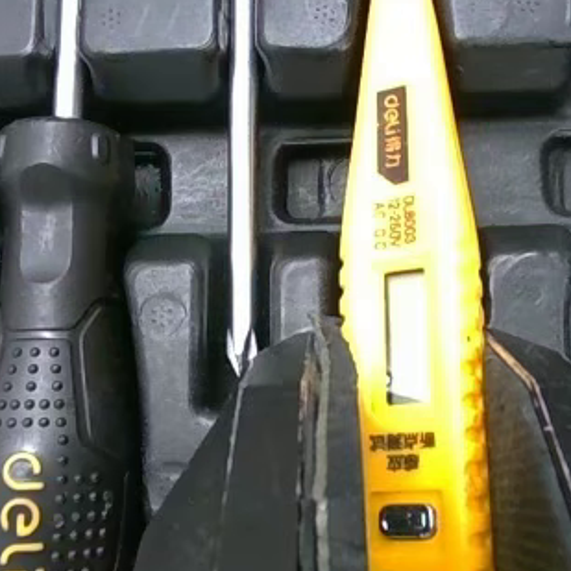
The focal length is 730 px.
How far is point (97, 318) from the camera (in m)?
0.101
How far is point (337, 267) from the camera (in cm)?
10.7
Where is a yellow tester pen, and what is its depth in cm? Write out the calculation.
Position in the image: (409, 283)
Edge pixels: (342, 306), (480, 297)
Span in pixels = √((480 − 342)² + (306 − 297)²) = 138 px
True span ≈ 1.9 cm
Depth = focal length × true span ÷ span in pixels = 730 × 1.9 ÷ 138 = 10.1 cm
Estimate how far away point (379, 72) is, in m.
0.103
